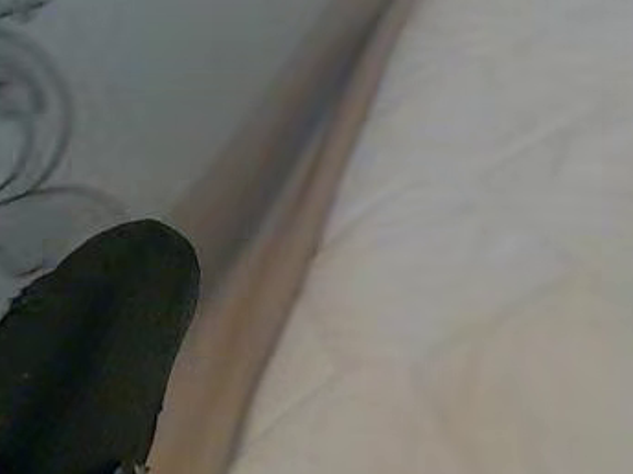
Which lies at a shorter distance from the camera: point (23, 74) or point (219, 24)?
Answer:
point (23, 74)
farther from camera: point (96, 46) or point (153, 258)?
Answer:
point (96, 46)
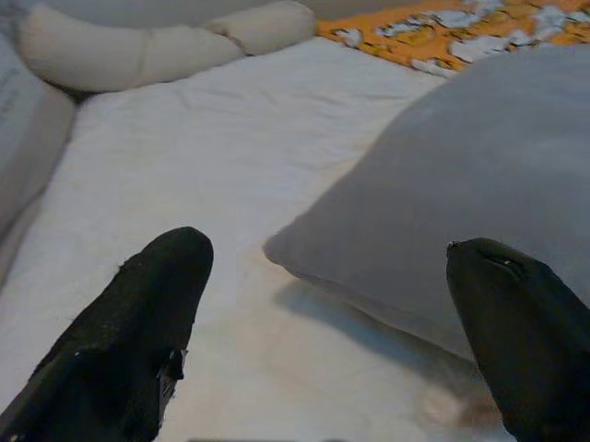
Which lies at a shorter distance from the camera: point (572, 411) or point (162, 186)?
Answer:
point (572, 411)
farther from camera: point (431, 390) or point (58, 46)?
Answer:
point (58, 46)
